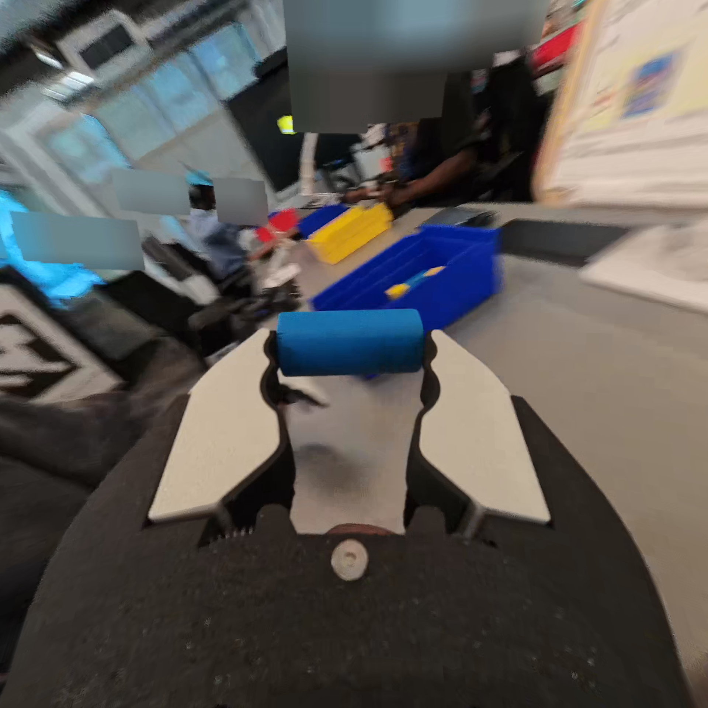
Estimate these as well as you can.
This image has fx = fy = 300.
The estimated depth of point (202, 503) from the camera is 6.1 cm.
Subtracting the depth of point (156, 476) from that of point (100, 378) gives 58.6 cm.
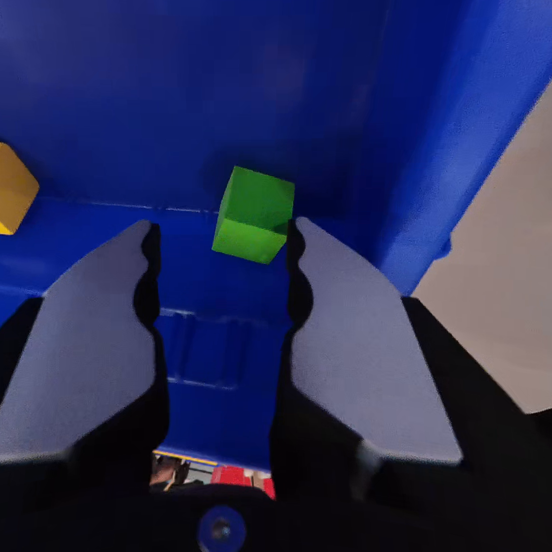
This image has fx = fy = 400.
The estimated depth of point (6, 27) from the camera is 10.8 cm.
Subtracting the depth of point (389, 43) from that of point (40, 288) gives 7.1 cm.
